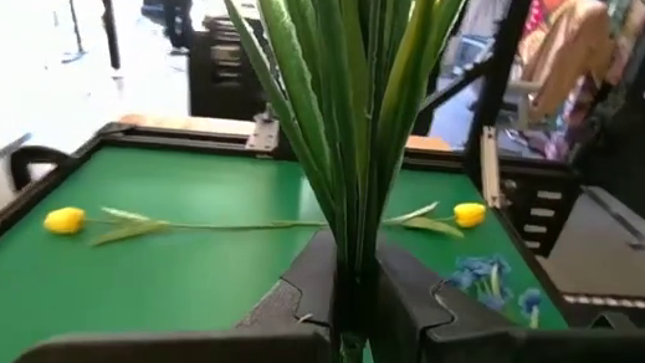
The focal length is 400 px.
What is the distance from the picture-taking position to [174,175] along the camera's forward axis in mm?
703

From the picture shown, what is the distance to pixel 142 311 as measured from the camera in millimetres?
438

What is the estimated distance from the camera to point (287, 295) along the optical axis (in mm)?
68

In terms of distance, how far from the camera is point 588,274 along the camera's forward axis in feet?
6.910

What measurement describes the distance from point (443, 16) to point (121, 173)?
2.352 feet

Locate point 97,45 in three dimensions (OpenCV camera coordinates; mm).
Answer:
(-2197, -1328, 3844)

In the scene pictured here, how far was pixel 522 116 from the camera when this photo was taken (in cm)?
256.0

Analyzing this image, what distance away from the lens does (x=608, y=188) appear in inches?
110.84

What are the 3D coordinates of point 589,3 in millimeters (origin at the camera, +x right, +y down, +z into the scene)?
(1492, -997, 2256)

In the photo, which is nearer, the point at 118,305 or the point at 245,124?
the point at 118,305

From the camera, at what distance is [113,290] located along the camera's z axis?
0.459 m

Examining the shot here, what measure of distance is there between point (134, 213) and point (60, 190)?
14.5 cm

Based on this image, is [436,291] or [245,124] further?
[245,124]

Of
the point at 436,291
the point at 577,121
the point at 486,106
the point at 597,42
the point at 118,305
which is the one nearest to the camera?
the point at 436,291

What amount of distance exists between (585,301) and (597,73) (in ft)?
4.494

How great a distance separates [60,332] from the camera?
0.403 meters

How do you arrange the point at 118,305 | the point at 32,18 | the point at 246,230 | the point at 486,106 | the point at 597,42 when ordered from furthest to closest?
1. the point at 32,18
2. the point at 597,42
3. the point at 486,106
4. the point at 246,230
5. the point at 118,305

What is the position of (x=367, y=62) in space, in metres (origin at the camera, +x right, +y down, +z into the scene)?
(0.009, -0.025, 0.084)

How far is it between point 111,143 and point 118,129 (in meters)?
0.046

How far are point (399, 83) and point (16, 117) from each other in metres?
3.467

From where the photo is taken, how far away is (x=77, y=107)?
9.885 ft

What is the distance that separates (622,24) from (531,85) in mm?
552

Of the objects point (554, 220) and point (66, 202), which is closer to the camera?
point (66, 202)
